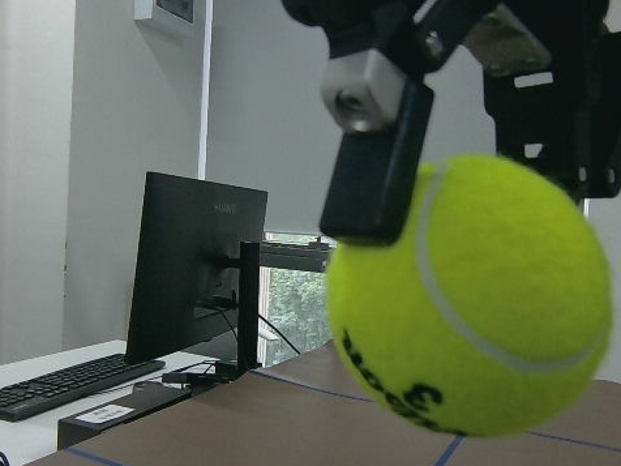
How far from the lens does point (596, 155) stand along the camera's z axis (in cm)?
20.4

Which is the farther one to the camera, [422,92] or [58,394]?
[58,394]

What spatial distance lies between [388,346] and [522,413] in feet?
0.114

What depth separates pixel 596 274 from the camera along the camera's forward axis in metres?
0.136

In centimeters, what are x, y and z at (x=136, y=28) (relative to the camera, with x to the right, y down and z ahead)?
(-71.3, -84.0, 253.5)

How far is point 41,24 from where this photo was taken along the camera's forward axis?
2312 millimetres

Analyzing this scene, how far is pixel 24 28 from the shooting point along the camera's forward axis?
7.684 feet

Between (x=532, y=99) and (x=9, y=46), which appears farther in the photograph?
(x=9, y=46)

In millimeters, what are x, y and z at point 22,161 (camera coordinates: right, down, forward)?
(-1090, -271, 2344)

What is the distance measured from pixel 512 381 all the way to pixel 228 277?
1.176 metres

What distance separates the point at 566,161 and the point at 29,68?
2490 millimetres

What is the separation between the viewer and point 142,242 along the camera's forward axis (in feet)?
3.279

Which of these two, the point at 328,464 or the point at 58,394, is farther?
the point at 58,394

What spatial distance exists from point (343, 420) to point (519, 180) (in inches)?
30.64

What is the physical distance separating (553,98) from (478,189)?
3.29 inches

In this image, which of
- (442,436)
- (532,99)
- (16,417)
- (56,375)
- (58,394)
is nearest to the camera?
(532,99)

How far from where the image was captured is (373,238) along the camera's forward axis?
0.439ft

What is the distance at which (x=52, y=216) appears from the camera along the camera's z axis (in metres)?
2.290

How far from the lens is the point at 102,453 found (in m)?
0.718

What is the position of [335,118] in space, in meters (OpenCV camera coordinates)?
(0.006, -0.027, 0.143)

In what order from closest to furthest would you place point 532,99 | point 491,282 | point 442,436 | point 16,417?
point 491,282 → point 532,99 → point 442,436 → point 16,417

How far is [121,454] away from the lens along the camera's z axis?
2.350 ft

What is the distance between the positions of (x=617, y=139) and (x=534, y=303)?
0.334ft
